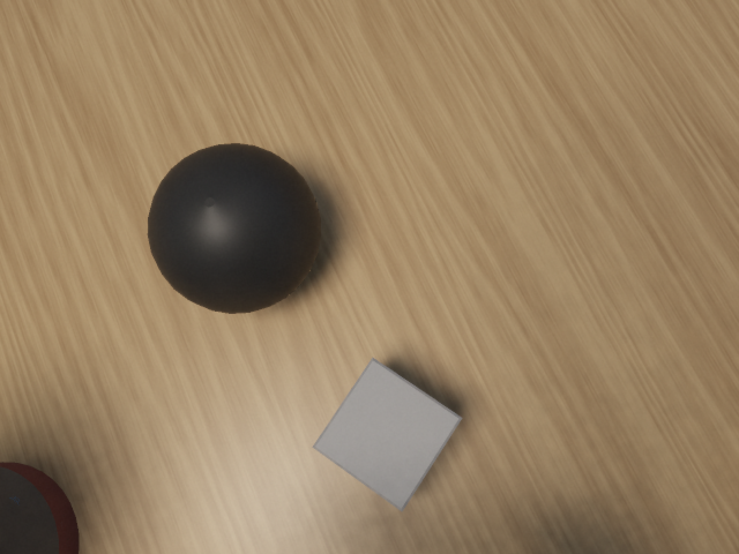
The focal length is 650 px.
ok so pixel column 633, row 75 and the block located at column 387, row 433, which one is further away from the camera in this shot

Pixel column 633, row 75

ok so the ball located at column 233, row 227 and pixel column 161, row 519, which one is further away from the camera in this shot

Pixel column 161, row 519

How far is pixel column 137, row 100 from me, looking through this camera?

299mm

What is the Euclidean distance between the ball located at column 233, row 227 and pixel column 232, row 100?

102mm

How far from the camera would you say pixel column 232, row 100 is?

295mm

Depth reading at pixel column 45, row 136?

299mm

